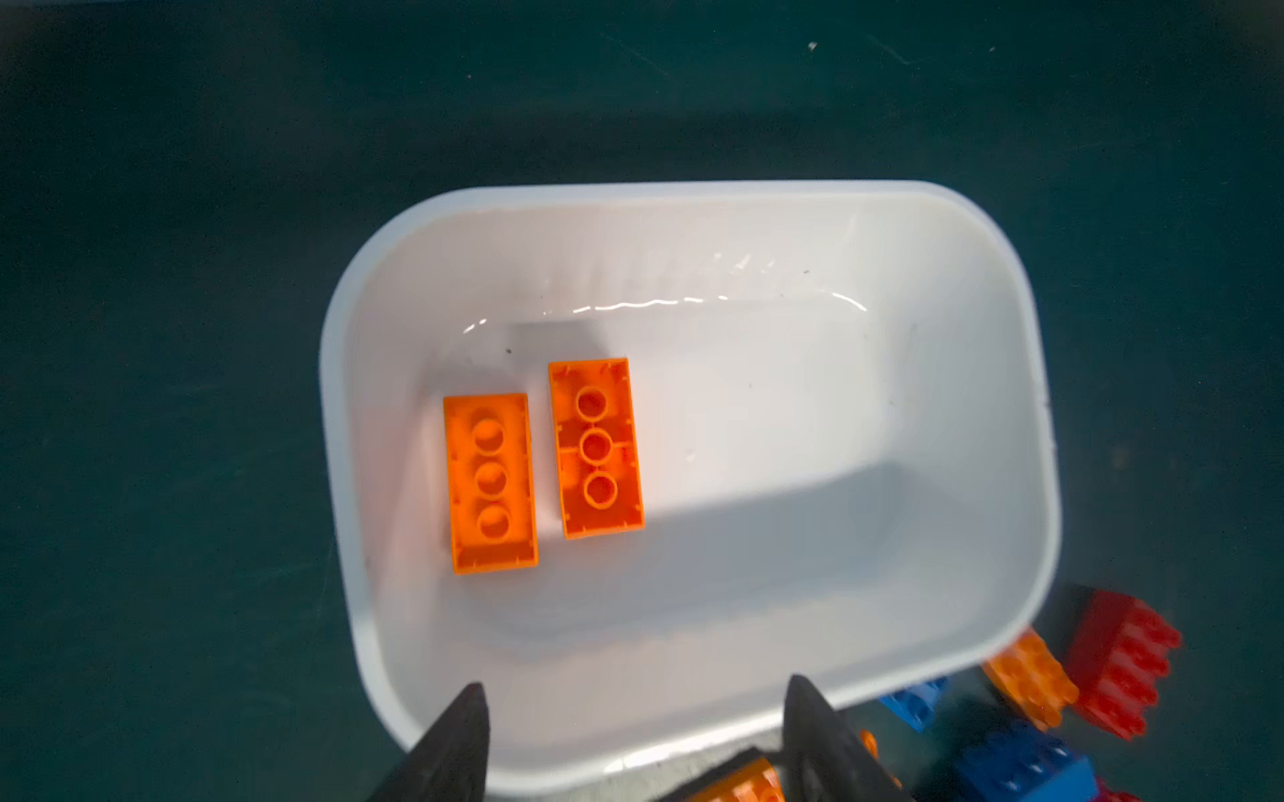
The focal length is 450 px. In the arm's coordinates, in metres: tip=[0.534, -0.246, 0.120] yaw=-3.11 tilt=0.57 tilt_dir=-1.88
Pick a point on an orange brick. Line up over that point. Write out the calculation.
Orange brick: at (488, 422)
Where the gripper would land: (581, 581)
Gap right in the image ≈ -0.037 m
Gap up in the image ≈ 0.060 m
Image right, in the arm's axes = (cos(yaw), sin(yaw)) = (cos(-3.11), sin(-3.11)) = (-1.000, -0.032)
Image up, in the arm's axes = (-sin(yaw), cos(yaw)) = (0.032, -1.000)
Move = gap right * image right + gap up * image up = -0.037 * (-1.000, -0.032) + 0.060 * (0.032, -1.000) = (0.039, -0.059) m
New position = tip + move = (0.534, -0.246) + (0.039, -0.059) = (0.573, -0.305) m
Distance to move = sqrt(0.039^2 + (-0.059)^2) = 0.071 m
Already lined up (within 0.02 m)? 0.071 >= 0.02, so no
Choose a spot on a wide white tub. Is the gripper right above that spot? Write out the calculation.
Wide white tub: at (818, 319)
Where the gripper would land: (581, 581)
Gap right in the image ≈ 0.112 m
Gap up in the image ≈ 0.110 m
Image right, in the arm's axes = (cos(yaw), sin(yaw)) = (cos(-3.11), sin(-3.11)) = (-1.000, -0.032)
Image up, in the arm's axes = (-sin(yaw), cos(yaw)) = (0.032, -1.000)
Move = gap right * image right + gap up * image up = 0.112 * (-1.000, -0.032) + 0.110 * (0.032, -1.000) = (-0.108, -0.114) m
New position = tip + move = (0.534, -0.246) + (-0.108, -0.114) = (0.426, -0.360) m
Distance to move = sqrt((-0.108)^2 + (-0.114)^2) = 0.157 m
Lined up (within 0.02 m)? 0.157 >= 0.02, so no
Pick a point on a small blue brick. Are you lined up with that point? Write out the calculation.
Small blue brick: at (1023, 766)
Where the gripper would land: (581, 581)
Gap right in the image ≈ 0.211 m
Gap up in the image ≈ -0.091 m
Image right, in the arm's axes = (cos(yaw), sin(yaw)) = (cos(-3.11), sin(-3.11)) = (-1.000, -0.032)
Image up, in the arm's axes = (-sin(yaw), cos(yaw)) = (0.032, -1.000)
Move = gap right * image right + gap up * image up = 0.211 * (-1.000, -0.032) + (-0.091) * (0.032, -1.000) = (-0.214, 0.084) m
New position = tip + move = (0.534, -0.246) + (-0.214, 0.084) = (0.320, -0.162) m
Distance to move = sqrt((-0.214)^2 + 0.084^2) = 0.230 m
Lined up (within 0.02 m)? 0.230 >= 0.02, so no
